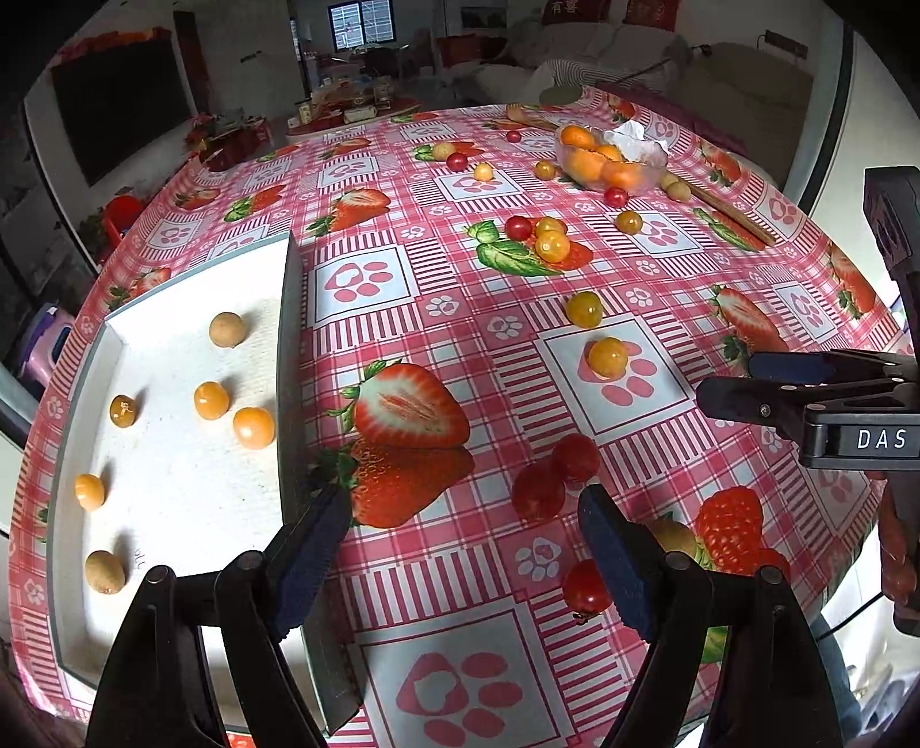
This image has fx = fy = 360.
Input: Printed on a clear overhead transparency and flipped over, which side of the red cherry tomato seen at (538, 492) would the brownish round fruit seen at (228, 328) show up on, left or right?
Output: right
Input: The tray seen at (190, 499) should sit in the middle of the final image. Adding canvas is not allowed, only trimming: which side, left or right?
Output: right
Input: Sweeping across the image from its right edge, which of the red cherry tomato seen at (538, 492) or the brownish round fruit seen at (228, 328) would the gripper draw level with first?
Output: the red cherry tomato
Input: Taking min over x of the image's centre point and the tray seen at (190, 499), which would be picked, the object or the centre?
Output: the object
